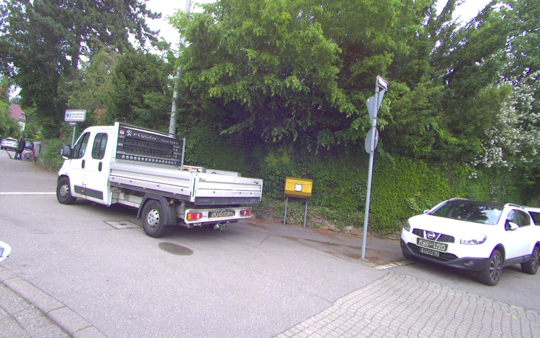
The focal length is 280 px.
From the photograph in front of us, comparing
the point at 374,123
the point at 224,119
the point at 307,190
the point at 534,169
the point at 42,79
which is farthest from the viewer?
the point at 42,79

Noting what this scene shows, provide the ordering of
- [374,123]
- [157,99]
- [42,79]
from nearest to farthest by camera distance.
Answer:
[374,123]
[157,99]
[42,79]

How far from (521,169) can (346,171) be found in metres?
7.88

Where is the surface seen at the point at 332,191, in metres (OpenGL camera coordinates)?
(1.97, -0.47, -8.91)

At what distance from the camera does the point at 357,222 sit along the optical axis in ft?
29.5

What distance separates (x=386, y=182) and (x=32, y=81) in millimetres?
20201

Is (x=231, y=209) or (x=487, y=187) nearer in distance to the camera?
(x=231, y=209)

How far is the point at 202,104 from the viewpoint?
30.6ft

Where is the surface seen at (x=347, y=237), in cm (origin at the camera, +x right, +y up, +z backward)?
(235, -180, -859)

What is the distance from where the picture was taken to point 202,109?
30.3 feet

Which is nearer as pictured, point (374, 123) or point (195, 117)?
point (374, 123)

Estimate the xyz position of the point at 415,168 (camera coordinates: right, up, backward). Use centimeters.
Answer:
(468, 25, -898)

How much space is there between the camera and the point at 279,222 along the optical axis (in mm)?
9185

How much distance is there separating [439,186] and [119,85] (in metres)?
11.9

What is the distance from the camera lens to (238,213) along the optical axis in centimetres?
628

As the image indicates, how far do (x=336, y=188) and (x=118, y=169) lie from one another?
6146 millimetres

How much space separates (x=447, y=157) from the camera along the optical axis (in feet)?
29.7

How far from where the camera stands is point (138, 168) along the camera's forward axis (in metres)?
6.84

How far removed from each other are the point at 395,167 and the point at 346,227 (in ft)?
7.82

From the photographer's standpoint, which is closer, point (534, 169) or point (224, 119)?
point (224, 119)

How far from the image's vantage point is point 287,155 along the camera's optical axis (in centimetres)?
899

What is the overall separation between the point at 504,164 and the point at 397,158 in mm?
4461

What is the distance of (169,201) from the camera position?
5.40 meters
